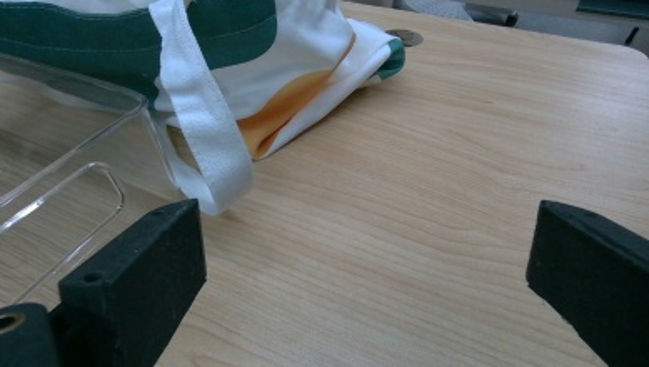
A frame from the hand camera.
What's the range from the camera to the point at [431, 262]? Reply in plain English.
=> That's 20.0 centimeters.
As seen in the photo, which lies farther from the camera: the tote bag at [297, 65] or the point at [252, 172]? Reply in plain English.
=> It would be the tote bag at [297, 65].
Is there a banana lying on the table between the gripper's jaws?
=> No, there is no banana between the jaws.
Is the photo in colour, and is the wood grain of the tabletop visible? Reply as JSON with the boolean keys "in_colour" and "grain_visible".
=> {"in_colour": true, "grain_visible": true}
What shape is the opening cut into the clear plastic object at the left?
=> A long slot with rounded corners
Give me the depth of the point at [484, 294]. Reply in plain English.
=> Depth: 18.6 centimeters.
